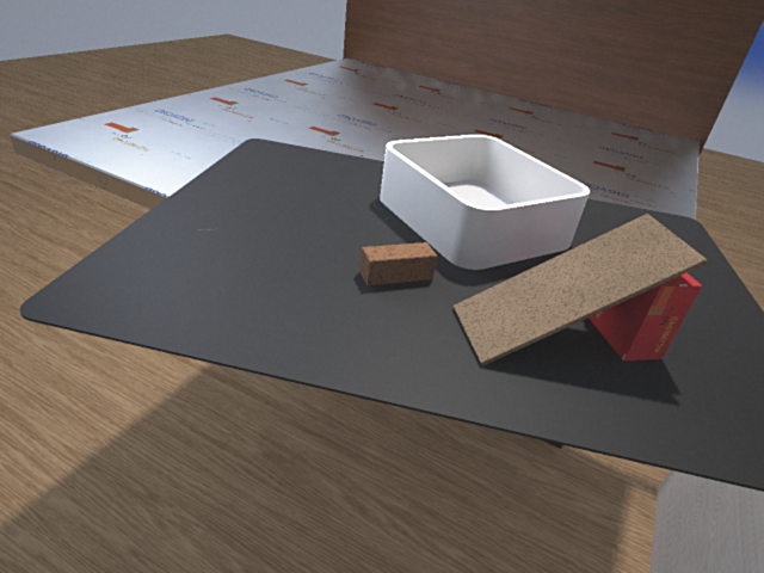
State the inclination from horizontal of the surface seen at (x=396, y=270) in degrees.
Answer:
approximately 90 deg
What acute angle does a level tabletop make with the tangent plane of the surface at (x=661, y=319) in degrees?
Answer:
approximately 90 deg
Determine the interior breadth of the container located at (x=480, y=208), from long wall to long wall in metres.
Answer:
approximately 0.147m
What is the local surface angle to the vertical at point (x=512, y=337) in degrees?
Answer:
approximately 59 deg
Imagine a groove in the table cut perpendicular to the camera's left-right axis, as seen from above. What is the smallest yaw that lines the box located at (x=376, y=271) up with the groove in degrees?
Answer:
approximately 67 deg
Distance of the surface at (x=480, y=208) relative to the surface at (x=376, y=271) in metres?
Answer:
approximately 0.111m
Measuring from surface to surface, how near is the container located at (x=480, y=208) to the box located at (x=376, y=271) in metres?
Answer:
approximately 0.030m
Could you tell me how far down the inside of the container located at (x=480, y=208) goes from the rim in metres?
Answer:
approximately 0.057m
